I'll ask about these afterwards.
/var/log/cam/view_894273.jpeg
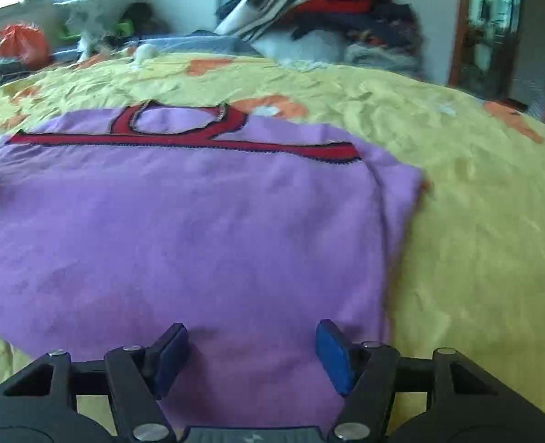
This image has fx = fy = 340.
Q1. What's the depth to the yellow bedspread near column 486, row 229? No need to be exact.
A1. It's roughly 223 millimetres from the lens.

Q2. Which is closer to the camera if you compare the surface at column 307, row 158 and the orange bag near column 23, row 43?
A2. Looks like the surface at column 307, row 158.

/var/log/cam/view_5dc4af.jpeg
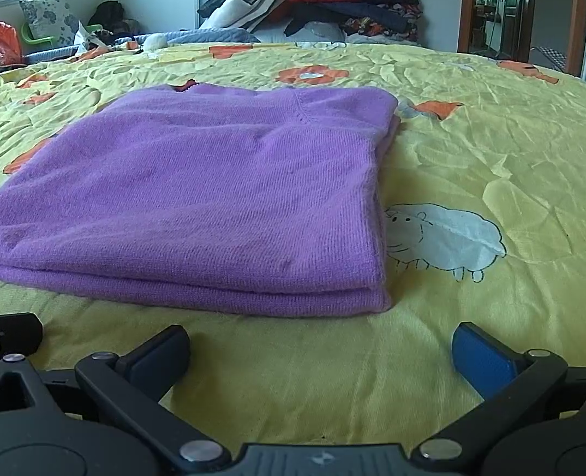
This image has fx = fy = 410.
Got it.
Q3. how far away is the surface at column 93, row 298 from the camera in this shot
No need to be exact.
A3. Its depth is about 169 millimetres.

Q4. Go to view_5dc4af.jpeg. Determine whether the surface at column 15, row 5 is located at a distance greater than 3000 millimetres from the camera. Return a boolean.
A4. False

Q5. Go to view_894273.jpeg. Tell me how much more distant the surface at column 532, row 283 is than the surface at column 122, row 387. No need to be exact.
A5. by 112 millimetres

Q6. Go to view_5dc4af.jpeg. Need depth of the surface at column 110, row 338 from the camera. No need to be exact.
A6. About 153 millimetres from the camera.

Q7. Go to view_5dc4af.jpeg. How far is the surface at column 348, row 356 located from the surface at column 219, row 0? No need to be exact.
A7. Roughly 2477 millimetres.

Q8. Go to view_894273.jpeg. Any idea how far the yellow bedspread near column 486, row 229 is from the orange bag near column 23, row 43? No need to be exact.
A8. Best guess: 1848 millimetres.

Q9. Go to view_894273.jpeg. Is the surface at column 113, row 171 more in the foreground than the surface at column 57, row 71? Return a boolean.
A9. True

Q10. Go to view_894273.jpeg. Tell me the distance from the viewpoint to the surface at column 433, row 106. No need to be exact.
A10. 461 millimetres from the camera.

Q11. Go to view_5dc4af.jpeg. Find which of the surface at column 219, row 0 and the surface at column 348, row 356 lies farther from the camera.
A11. The surface at column 219, row 0.

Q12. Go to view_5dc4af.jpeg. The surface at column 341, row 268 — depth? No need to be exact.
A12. Roughly 158 millimetres from the viewpoint.

